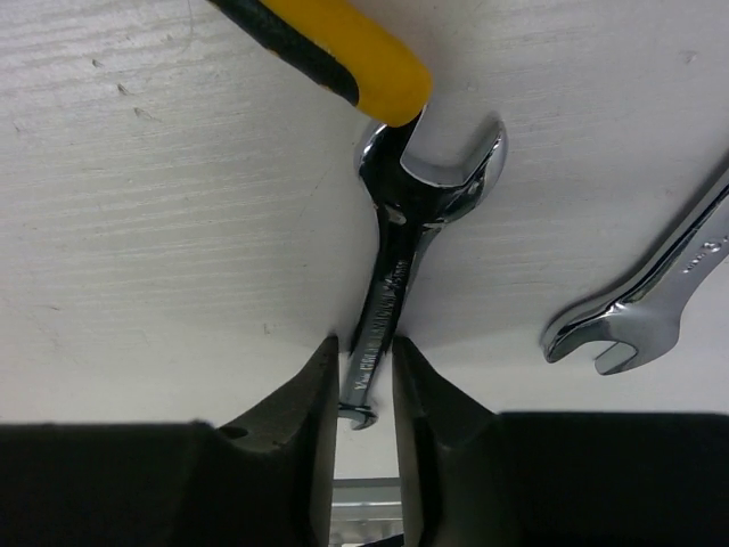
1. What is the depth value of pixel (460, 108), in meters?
0.085 meters
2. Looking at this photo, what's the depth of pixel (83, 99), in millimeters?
84 millimeters
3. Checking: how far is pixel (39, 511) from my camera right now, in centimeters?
3.1 centimeters
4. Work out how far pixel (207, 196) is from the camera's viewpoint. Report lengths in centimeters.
10.2 centimeters
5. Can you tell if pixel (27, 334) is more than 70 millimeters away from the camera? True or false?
True
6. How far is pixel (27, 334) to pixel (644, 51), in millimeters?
183 millimeters
